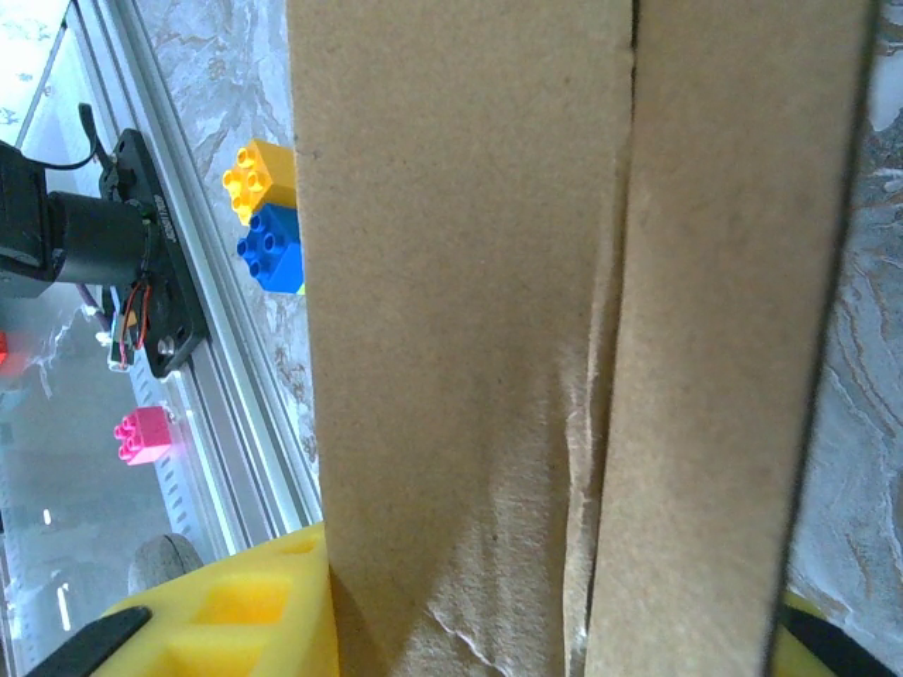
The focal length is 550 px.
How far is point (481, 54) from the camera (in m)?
0.057
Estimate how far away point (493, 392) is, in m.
0.062
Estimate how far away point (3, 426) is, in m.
0.659
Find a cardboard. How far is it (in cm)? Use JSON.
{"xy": [462, 126], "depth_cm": 5.9}
